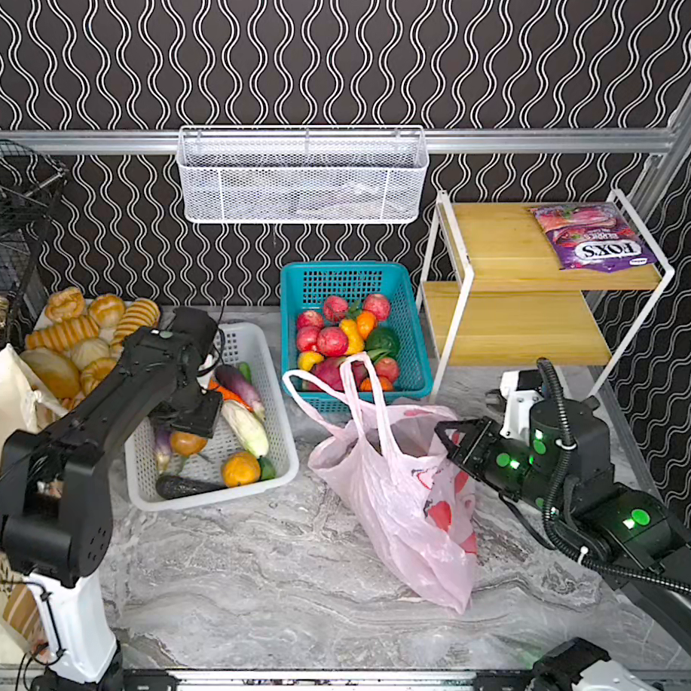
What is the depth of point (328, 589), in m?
0.860
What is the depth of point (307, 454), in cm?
88.6
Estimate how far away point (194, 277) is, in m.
1.212
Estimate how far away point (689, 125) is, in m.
0.913
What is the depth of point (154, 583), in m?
0.868
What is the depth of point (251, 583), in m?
0.867
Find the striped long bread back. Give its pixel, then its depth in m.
(59, 335), 1.132 m
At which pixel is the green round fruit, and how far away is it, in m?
(381, 340), 1.095 m
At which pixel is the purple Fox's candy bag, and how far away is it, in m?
(597, 235), 0.822 m
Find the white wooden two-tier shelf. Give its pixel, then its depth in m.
(506, 283), 0.805 m
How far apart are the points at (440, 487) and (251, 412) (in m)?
0.365
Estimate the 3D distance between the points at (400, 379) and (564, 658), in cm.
54.0
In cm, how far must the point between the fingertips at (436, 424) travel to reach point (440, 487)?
10.3
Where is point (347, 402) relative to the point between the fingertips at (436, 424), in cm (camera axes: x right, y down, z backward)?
-11.1, -2.6, -4.6
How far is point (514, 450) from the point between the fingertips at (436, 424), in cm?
12.9
